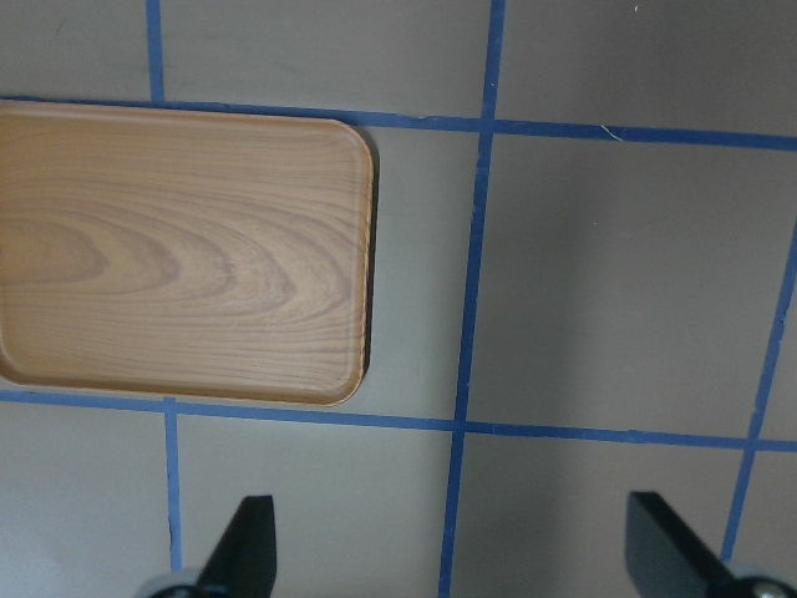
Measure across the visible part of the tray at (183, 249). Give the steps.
Actual size ≈ 22.6 cm
Edges: (172, 394), (190, 113)
Apparent size = √((190 - 172)² + (394 - 113)²) = 282 px
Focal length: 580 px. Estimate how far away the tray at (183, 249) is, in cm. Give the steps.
Depth = focal length · actual size / apparent size = 580 · 22.6 / 282 = 46.5 cm
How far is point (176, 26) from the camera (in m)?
0.414
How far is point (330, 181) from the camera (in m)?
0.436
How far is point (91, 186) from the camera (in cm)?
44.2
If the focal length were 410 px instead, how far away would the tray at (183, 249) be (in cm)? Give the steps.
Depth = focal length · actual size / apparent size = 410 · 22.6 / 282 = 32.9 cm
